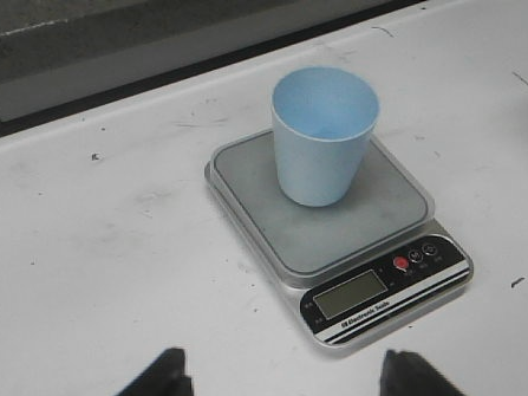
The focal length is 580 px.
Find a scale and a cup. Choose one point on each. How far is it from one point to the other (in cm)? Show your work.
Scale: at (366, 263), depth ≈ 43.8 cm
Cup: at (324, 105), depth ≈ 43.2 cm
Difference across the image ≈ 12.2 cm
Depth difference = 43.8 - 43.2 = 0.6 cm
Total distance = sqrt(difference across the image^2 + depth difference^2) = sqrt(12.2^2 + 0.6^2) = 12.2 cm
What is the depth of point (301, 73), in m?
0.411
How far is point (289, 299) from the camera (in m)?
0.420
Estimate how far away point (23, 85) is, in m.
0.495
